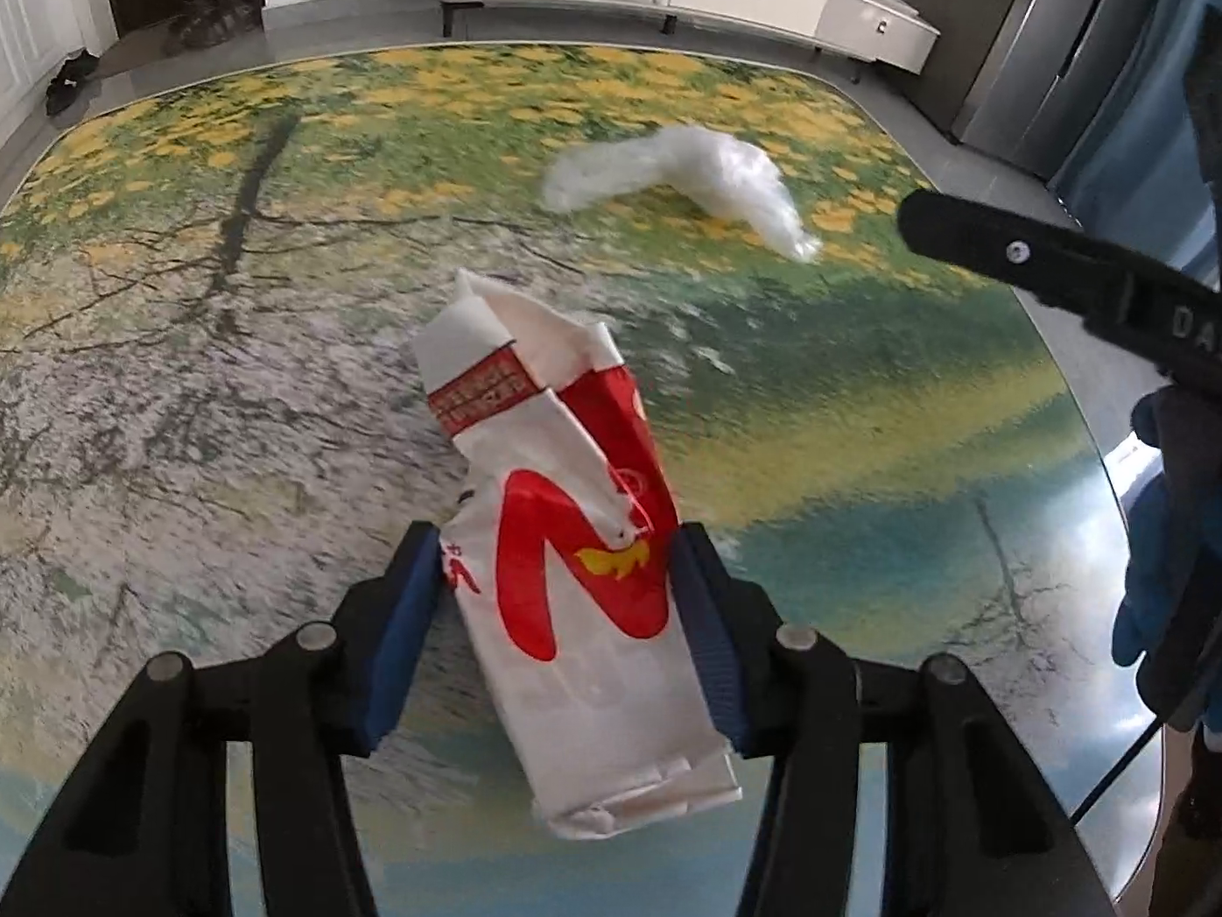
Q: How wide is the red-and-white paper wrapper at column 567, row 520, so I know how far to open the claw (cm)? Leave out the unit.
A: 5.0
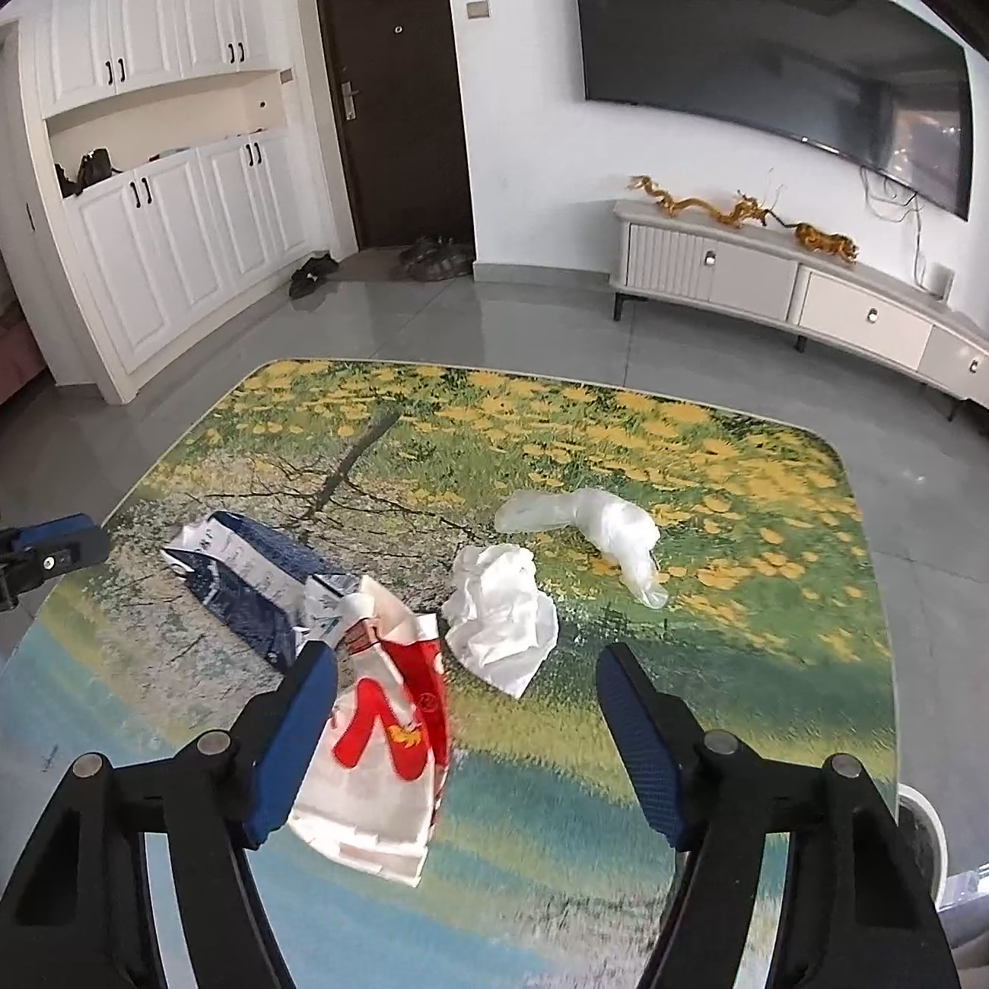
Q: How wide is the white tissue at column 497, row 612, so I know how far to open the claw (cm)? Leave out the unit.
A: 6.1
